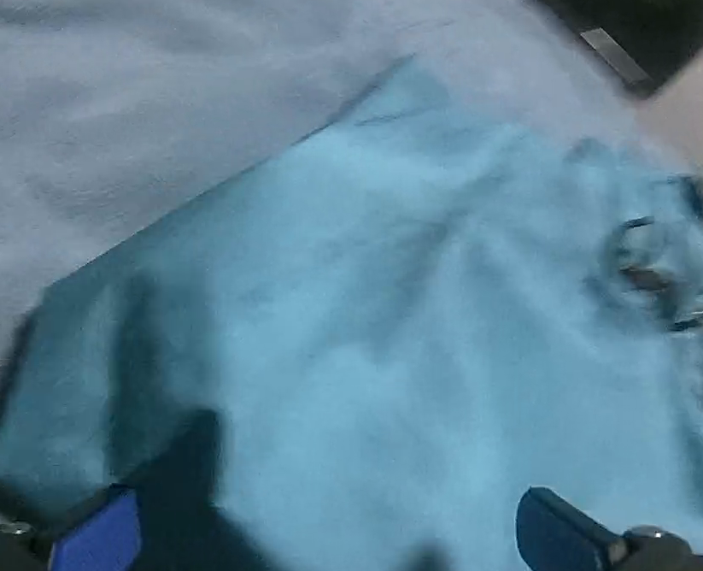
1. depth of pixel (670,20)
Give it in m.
~1.494 meters
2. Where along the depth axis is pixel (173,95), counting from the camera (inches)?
~10.5 inches
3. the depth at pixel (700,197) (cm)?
~65.0 centimeters
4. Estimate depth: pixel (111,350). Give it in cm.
~15.4 centimeters
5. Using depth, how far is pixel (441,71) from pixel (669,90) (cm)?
~152.8 centimeters
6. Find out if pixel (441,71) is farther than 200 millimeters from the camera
yes
